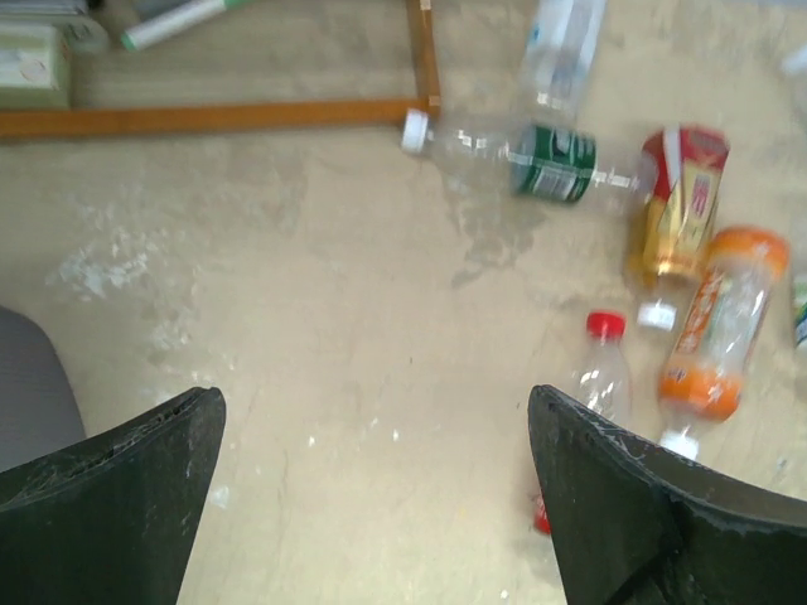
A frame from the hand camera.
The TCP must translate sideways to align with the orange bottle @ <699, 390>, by 25.8 cm to the right.
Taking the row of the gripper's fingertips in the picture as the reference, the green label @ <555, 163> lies above it.
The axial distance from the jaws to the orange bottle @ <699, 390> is 17.0 cm.
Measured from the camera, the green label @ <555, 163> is 45.8 cm away.
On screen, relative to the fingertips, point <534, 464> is lower.
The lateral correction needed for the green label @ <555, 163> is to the right.
